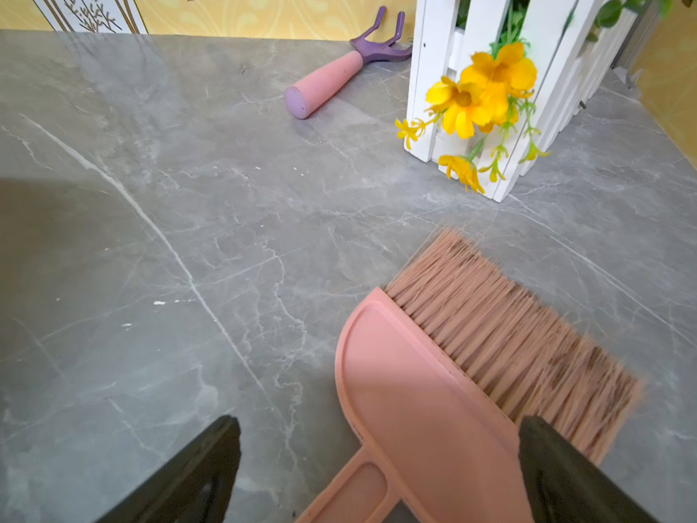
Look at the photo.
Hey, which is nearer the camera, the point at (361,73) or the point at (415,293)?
The point at (415,293) sits closer.
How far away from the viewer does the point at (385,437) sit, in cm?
Roughly 13.0 centimetres.
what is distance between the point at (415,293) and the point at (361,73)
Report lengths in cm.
I'd say 26.8 centimetres.
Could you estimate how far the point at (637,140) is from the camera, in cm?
Estimated at 25.6 centimetres.
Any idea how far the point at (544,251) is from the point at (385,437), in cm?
I get 15.1 centimetres.
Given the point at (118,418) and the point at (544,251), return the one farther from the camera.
The farther one is the point at (544,251).
